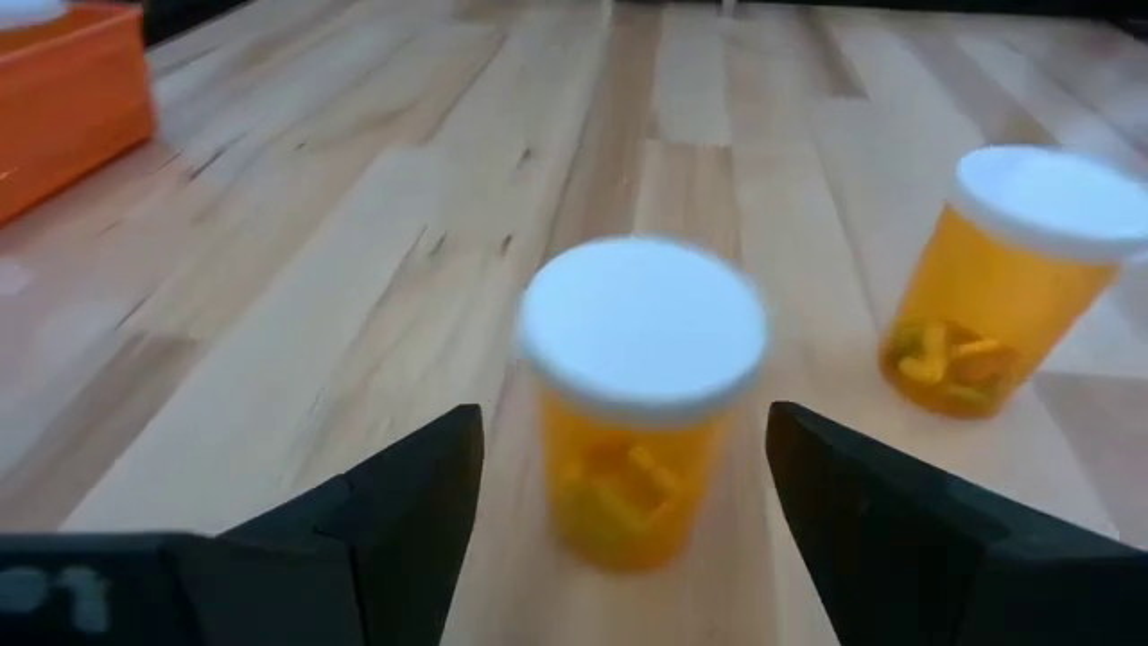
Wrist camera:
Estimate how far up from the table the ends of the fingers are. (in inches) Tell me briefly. The tool tip's height over the table is 1.8 inches.
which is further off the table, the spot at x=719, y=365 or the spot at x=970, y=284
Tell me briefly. The one that's higher is the spot at x=719, y=365.
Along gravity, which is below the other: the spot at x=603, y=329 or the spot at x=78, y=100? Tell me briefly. Of the spot at x=603, y=329 and the spot at x=78, y=100, the spot at x=78, y=100 is lower.
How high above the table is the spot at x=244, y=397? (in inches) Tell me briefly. The spot at x=244, y=397 is 0.0 inches above the table.
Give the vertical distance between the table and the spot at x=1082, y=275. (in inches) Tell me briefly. Measured up from the table, the spot at x=1082, y=275 is at 2.1 inches.
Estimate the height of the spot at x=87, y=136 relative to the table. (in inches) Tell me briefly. Relative to the table, the height of the spot at x=87, y=136 is 0.7 inches.
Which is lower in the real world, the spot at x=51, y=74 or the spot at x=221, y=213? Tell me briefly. The one that's lower is the spot at x=221, y=213.
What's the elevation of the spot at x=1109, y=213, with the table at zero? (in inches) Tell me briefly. The spot at x=1109, y=213 is 2.6 inches above the table.
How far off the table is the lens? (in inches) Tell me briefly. The camera is 5.3 inches above the table.
